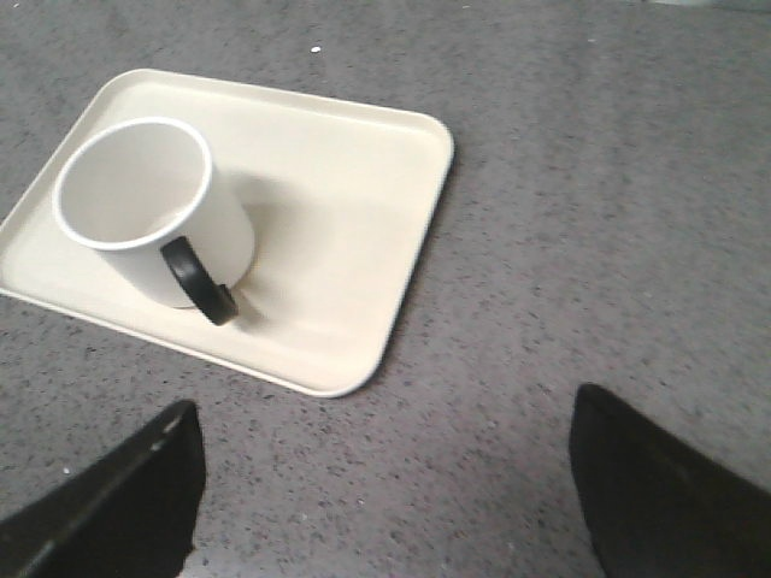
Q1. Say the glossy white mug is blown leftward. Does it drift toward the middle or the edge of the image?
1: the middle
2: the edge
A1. 2

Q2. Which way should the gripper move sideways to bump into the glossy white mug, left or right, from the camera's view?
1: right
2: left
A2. 2

